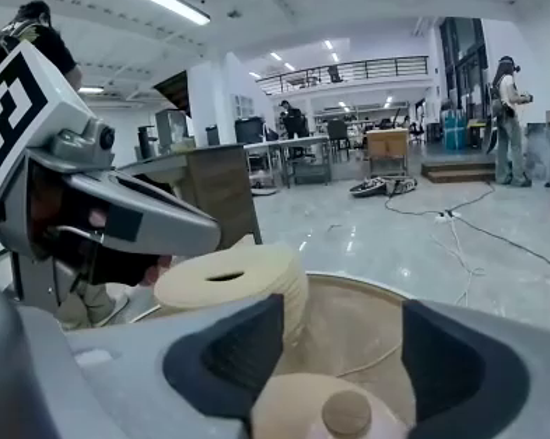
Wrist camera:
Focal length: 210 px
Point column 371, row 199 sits 2.21 metres from the camera.
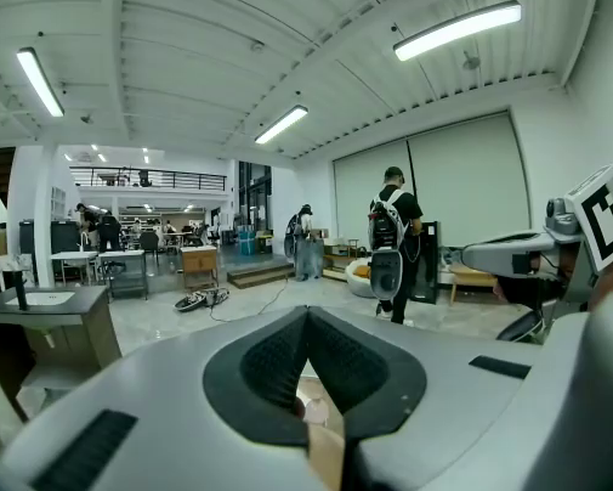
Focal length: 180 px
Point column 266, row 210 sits 6.22 metres from the camera.
